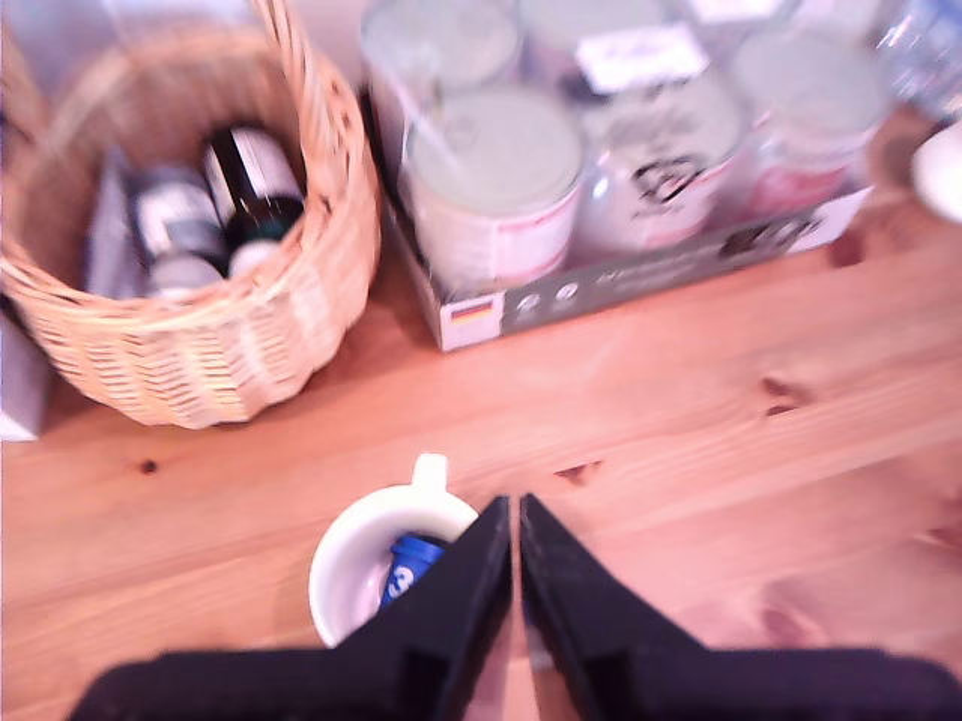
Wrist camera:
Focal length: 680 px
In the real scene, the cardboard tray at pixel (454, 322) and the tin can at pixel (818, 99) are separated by 25.0cm, point to point.
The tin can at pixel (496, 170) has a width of 9.1cm.
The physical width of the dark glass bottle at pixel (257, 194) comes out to 5.1cm.
